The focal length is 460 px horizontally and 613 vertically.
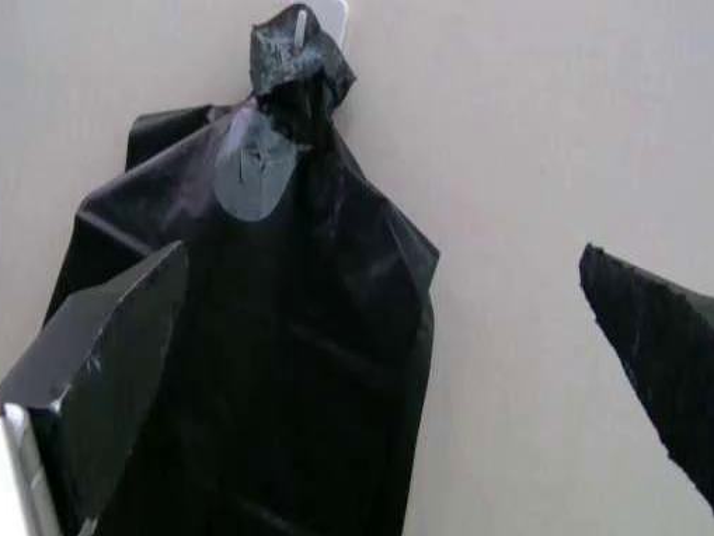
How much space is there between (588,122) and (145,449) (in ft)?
1.279

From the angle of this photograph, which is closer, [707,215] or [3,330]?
[707,215]

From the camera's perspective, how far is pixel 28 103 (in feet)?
1.340

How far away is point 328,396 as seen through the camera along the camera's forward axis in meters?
0.333

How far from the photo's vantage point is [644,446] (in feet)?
1.138

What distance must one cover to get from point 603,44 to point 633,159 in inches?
2.69

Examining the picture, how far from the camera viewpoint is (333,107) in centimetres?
35.1

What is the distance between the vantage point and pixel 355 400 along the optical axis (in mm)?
328

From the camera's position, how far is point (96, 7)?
399 mm

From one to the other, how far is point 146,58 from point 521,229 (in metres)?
0.338

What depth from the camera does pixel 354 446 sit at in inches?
12.93

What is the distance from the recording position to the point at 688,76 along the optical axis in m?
0.339

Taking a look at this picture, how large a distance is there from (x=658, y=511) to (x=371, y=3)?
14.28 inches

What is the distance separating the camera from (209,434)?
13.64 inches

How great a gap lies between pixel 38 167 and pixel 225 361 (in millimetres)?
242

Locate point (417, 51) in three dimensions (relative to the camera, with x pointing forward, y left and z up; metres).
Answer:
(0.364, -0.048, 0.130)

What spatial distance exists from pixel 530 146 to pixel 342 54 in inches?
6.26

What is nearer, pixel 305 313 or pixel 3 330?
pixel 305 313

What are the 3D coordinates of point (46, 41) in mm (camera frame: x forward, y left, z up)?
(405, 292, 160)

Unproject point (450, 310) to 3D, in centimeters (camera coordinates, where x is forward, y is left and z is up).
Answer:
(36.4, -7.3, -2.5)
